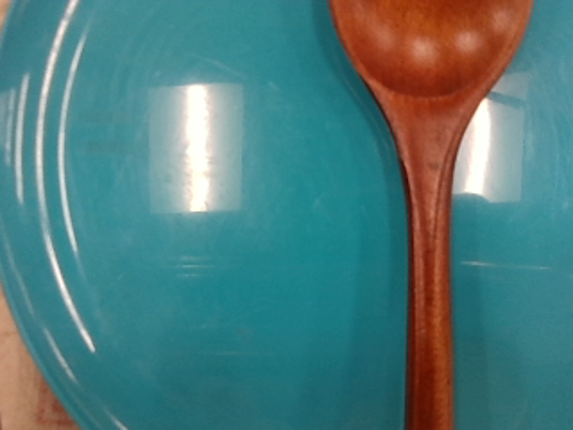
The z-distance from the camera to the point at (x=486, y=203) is 4.7 inches.
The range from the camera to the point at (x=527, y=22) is 4.3 inches.
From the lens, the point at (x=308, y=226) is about 4.7 inches away.
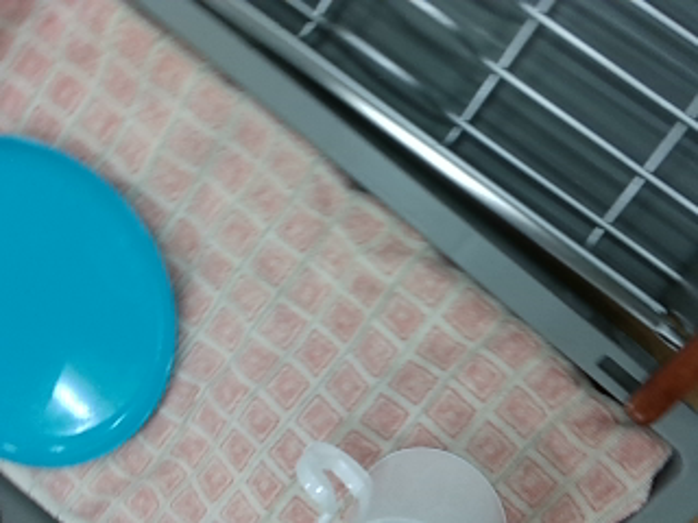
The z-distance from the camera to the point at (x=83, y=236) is 13.1 inches.
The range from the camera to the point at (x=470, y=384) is 11.8 inches.
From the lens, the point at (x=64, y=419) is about 13.8 inches away.
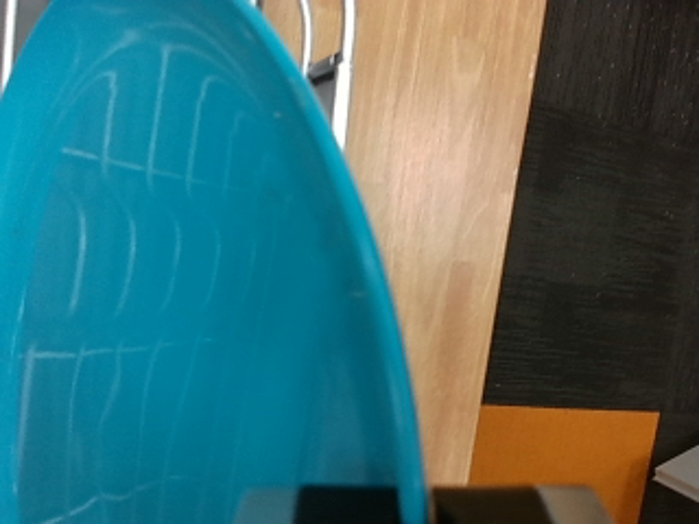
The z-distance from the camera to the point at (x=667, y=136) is 57.5 inches.
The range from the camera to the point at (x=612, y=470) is 59.8 inches.
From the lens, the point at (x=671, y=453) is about 62.6 inches away.
